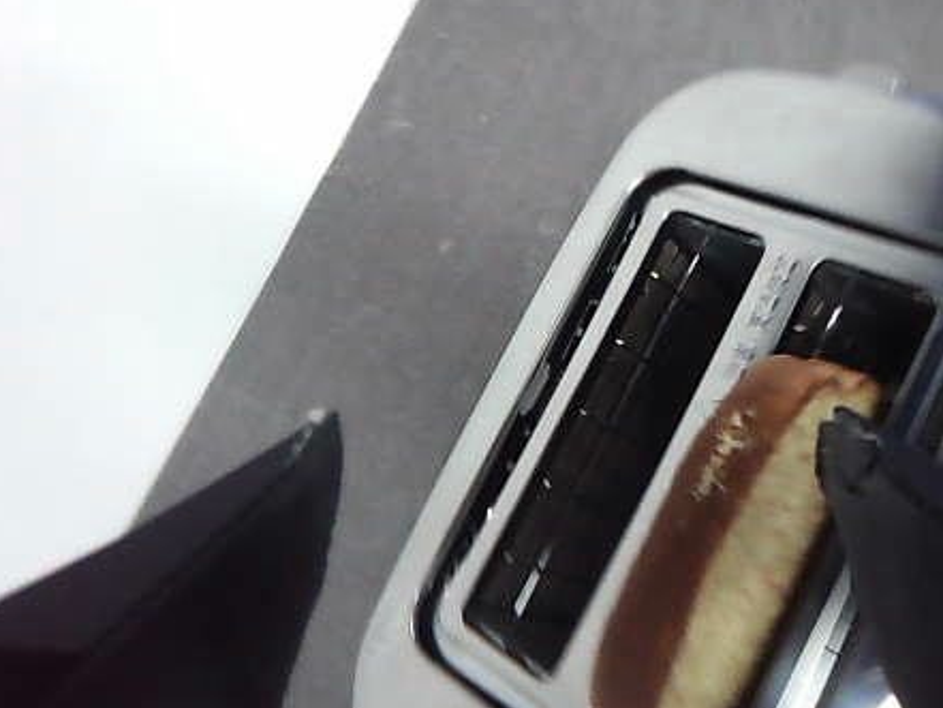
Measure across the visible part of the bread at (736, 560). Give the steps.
Actual span ≈ 3.8 cm
Edge pixels: (654, 522), (792, 586)
Span in the image = √((792 − 654)² + (586 − 522)²) = 152 px
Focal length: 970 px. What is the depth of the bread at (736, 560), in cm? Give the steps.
Depth = focal length × actual span ÷ span in the image = 970 × 3.8 ÷ 152 = 24.2 cm
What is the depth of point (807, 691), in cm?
23.7
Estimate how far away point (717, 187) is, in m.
0.308
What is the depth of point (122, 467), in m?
0.594
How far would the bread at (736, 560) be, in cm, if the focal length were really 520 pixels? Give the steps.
Depth = focal length × actual span ÷ span in the image = 520 × 3.8 ÷ 152 = 13.0 cm
